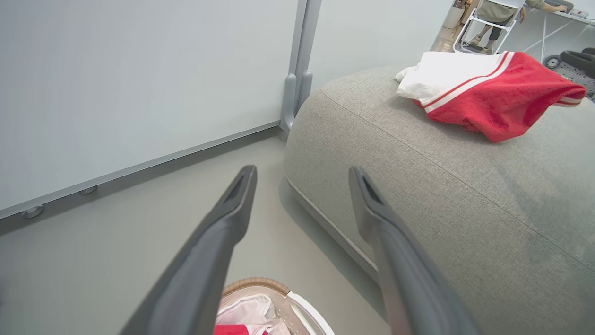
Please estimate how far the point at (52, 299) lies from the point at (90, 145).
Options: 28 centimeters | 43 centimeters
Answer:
28 centimeters
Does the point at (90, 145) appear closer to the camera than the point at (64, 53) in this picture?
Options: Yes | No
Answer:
No
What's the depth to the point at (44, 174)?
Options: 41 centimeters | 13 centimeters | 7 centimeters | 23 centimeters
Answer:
41 centimeters
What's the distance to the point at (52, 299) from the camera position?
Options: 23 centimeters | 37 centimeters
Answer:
37 centimeters
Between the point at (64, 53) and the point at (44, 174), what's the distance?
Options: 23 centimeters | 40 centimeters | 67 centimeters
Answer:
23 centimeters
